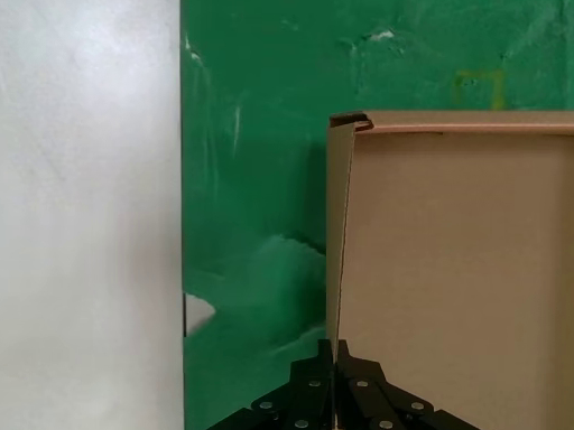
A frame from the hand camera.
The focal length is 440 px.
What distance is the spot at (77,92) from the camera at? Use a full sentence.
The estimated depth of the spot at (77,92) from the camera is 22.6 centimetres.
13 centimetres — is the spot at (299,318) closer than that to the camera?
No.
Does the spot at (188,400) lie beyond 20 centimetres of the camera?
Yes.
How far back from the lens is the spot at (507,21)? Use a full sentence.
The range from the camera to the spot at (507,21) is 28.6 centimetres.
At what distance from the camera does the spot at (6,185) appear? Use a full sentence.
From the lens, the spot at (6,185) is about 22.4 centimetres away.
